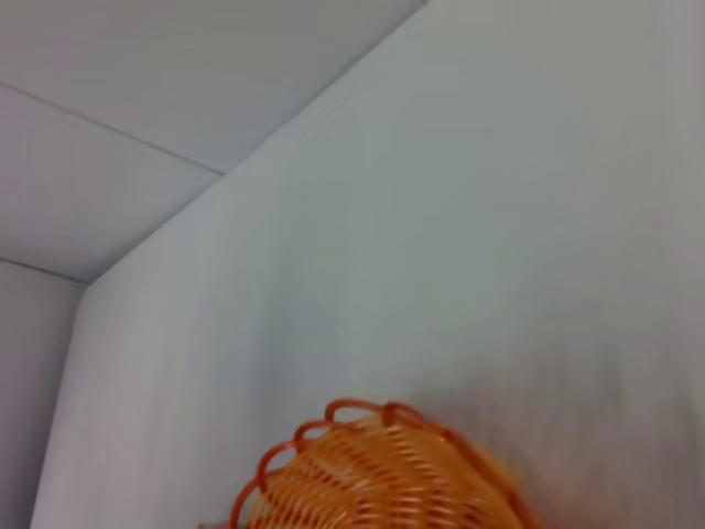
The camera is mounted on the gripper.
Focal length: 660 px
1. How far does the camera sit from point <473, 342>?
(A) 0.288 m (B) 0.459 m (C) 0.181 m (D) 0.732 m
(A)
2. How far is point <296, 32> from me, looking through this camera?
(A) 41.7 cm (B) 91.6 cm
(A)
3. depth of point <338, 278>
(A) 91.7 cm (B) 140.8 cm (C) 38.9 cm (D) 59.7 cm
(C)
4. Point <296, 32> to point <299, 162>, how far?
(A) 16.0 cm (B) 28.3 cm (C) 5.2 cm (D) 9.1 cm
(D)
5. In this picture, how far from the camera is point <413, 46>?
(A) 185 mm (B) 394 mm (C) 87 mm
(B)
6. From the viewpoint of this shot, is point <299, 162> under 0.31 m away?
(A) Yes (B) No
(B)
